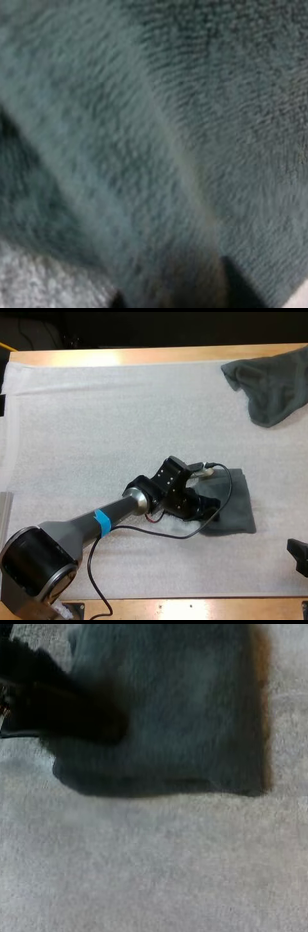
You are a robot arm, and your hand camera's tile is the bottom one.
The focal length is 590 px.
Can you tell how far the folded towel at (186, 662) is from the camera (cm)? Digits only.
34

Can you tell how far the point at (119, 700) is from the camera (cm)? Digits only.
35

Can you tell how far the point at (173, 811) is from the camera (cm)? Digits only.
35

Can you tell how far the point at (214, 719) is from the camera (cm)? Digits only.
33

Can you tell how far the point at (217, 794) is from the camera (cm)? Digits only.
34

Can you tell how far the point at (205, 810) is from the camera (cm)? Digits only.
34

